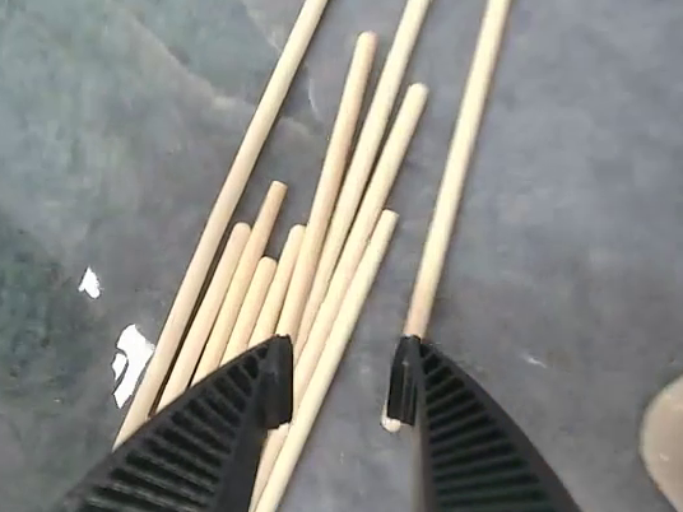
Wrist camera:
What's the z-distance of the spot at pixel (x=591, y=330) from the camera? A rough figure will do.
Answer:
168 mm.
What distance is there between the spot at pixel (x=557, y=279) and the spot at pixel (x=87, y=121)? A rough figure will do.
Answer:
151 mm.
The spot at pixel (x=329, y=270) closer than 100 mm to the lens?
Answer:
No.
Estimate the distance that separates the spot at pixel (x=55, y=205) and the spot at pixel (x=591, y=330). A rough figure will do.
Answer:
166 mm.
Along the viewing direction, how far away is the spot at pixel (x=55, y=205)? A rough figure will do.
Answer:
179 mm.
